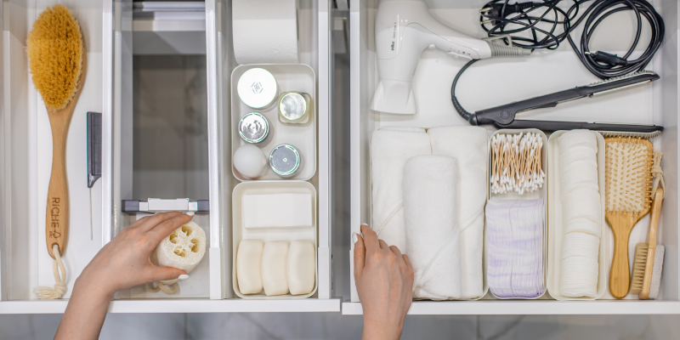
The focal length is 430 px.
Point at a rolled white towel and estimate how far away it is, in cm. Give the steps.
Position in the image: (467, 197)
Edges: (460, 126), (475, 297)
Size in pixels = √((475 − 460)² + (297 − 126)²) = 172 px
Real size ≈ 23.4 cm
Distance from the camera = focal length × real size ÷ size in pixels = 430 × 23.4 ÷ 172 = 58.5 cm
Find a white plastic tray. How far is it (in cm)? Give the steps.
Position in the image: (558, 221)
Edges: (564, 131), (573, 299)
Size in pixels = √((573 − 564)² + (299 − 131)²) = 168 px
Real size ≈ 23.9 cm
Distance from the camera = focal length × real size ÷ size in pixels = 430 × 23.9 ÷ 168 = 61.2 cm
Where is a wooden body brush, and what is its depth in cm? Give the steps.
Position in the image: (59, 104)
Edges: (57, 5), (57, 296)
Size in pixels = 296 − 5 = 291 px
Real size ≈ 42.1 cm
Distance from the camera = focal length × real size ÷ size in pixels = 430 × 42.1 ÷ 291 = 62.2 cm
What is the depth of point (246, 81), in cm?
60.9
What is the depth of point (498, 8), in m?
0.640
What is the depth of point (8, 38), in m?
0.619
